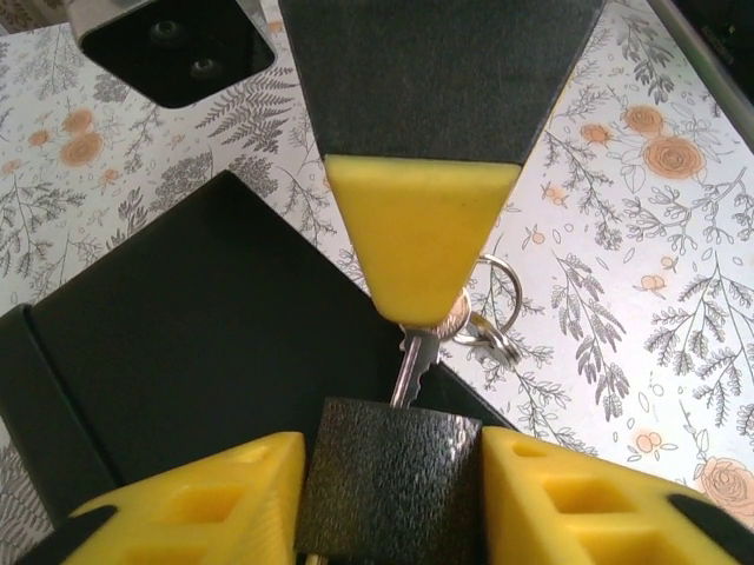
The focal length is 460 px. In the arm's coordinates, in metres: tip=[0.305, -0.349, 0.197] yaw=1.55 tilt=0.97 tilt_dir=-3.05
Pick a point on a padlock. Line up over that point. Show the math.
Padlock: at (389, 471)
Going straight down, the gripper lands at: (389, 451)
Error right in the picture ≈ 0.001 m
Error up in the picture ≈ -0.005 m
Picture right, in the arm's axes = (cos(yaw), sin(yaw)) = (cos(1.55), sin(1.55)) = (0.021, 1.000)
Picture up, in the arm's axes = (-sin(yaw), cos(yaw)) = (-1.000, 0.021)
Move = error right * picture right + error up * picture up = 0.001 * (0.021, 1.000) + (-0.005) * (-1.000, 0.021) = (0.005, 0.001) m
Target = tip + move = (0.305, -0.349) + (0.005, 0.001) = (0.310, -0.348) m
Distance to move = sqrt(0.005^2 + 0.001^2) = 0.005 m
Lined up already (within 0.02 m)? 0.005 < 0.02, so yes
